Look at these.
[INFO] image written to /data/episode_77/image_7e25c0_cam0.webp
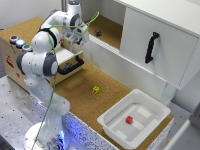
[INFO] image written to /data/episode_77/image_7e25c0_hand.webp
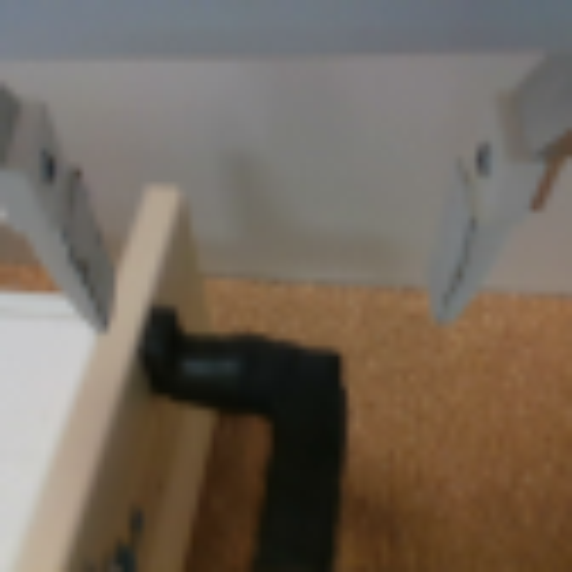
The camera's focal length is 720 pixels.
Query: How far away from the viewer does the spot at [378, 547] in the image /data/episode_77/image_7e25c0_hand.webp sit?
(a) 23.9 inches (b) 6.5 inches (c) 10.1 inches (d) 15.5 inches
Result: (d) 15.5 inches
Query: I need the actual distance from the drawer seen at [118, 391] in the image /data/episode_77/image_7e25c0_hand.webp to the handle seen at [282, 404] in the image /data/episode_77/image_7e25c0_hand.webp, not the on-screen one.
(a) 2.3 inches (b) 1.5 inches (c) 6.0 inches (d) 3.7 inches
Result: (a) 2.3 inches
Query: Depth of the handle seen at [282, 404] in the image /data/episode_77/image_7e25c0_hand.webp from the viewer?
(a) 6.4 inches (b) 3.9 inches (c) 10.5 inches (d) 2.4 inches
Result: (c) 10.5 inches
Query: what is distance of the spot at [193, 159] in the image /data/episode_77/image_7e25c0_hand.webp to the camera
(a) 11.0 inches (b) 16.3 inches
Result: (b) 16.3 inches
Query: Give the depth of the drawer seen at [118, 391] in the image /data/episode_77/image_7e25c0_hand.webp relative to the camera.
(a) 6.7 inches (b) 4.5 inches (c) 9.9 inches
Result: (c) 9.9 inches
